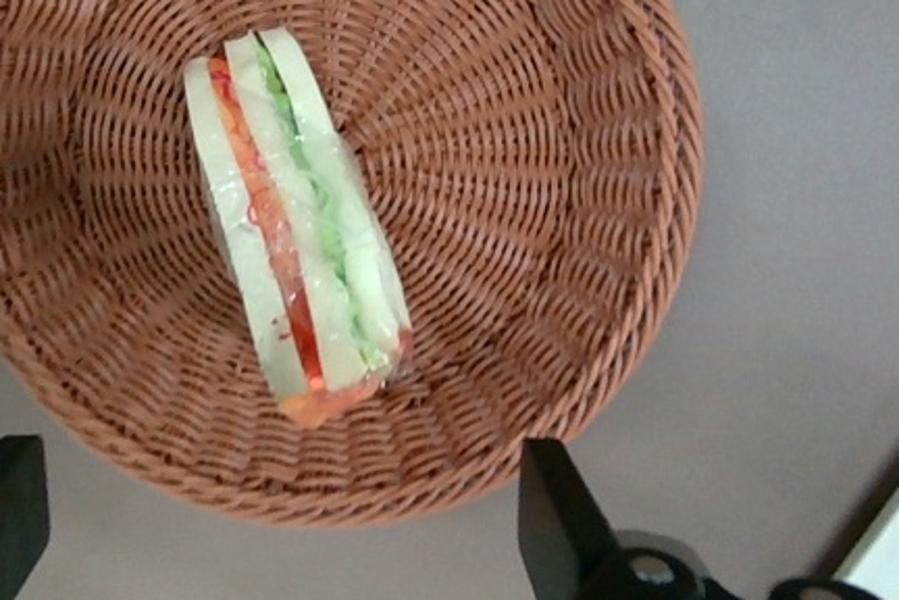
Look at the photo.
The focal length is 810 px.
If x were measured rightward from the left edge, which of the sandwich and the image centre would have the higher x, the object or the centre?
the centre
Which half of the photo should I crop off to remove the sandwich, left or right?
left
